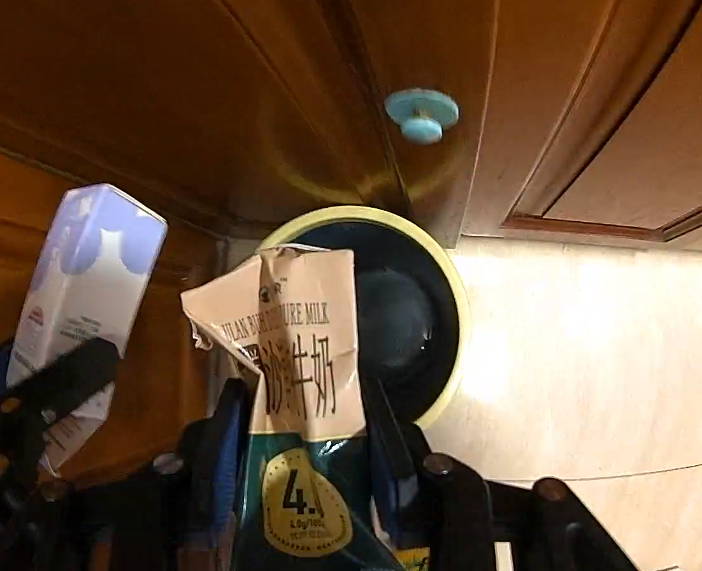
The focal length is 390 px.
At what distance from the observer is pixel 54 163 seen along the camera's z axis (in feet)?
0.89

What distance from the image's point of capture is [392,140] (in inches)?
8.88

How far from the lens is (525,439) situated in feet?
1.75

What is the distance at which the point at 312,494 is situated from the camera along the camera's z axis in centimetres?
8.8

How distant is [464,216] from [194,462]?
1.245ft

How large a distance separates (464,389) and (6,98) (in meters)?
0.62

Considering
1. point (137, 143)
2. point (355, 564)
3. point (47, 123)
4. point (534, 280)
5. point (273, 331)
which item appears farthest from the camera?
point (534, 280)

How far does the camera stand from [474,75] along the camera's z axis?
0.485ft

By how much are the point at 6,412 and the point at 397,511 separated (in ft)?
0.36

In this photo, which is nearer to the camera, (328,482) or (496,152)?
(328,482)

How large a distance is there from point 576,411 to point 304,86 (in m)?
0.59

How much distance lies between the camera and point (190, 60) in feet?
0.49

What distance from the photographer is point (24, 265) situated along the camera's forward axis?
10.24 inches

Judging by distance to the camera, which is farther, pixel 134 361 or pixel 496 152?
pixel 134 361

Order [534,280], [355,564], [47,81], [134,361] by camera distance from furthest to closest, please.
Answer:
[534,280] > [134,361] > [47,81] > [355,564]

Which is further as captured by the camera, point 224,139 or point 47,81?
point 224,139

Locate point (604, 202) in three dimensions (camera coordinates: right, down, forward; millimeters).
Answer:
(259, -81, 327)

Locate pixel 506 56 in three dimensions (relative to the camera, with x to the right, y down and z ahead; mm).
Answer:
(68, -95, 135)

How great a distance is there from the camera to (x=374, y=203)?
14.80 inches

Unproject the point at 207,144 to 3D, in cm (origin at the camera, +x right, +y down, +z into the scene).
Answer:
(-10.0, -10.2, 25.3)

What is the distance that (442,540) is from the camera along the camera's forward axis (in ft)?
0.19

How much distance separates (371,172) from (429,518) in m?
0.26

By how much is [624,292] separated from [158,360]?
0.70 meters
